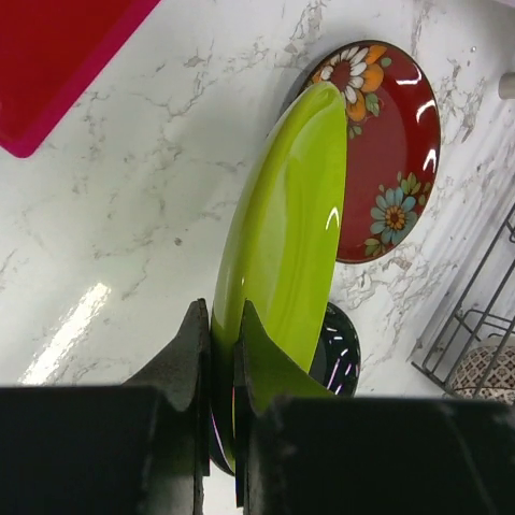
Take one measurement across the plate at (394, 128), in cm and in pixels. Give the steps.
Physical size ~ 15.6 cm
Edges: (359, 42), (398, 243)
Size in pixels = sqrt((398 - 359)**2 + (243 - 42)**2) = 205 px
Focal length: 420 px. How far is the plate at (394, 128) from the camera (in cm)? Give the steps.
Depth = focal length * physical size / size in pixels = 420 * 15.6 / 205 = 32.0 cm
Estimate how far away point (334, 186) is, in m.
0.20
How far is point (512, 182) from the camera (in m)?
0.44
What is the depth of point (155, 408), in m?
0.04
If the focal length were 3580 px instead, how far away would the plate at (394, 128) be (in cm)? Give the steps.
Depth = focal length * physical size / size in pixels = 3580 * 15.6 / 205 = 272.4 cm
